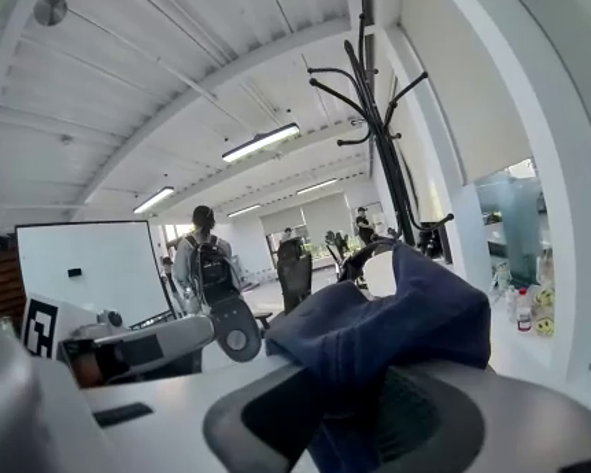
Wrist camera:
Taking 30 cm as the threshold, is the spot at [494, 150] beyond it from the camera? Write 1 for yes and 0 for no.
1
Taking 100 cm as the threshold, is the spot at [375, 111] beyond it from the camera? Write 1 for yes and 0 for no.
0
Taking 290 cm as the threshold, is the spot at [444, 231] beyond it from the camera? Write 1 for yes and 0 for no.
0
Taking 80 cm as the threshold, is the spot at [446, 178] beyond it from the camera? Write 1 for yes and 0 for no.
1
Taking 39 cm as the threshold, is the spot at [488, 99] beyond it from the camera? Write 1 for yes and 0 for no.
1
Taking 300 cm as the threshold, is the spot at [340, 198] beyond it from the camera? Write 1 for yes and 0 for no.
1
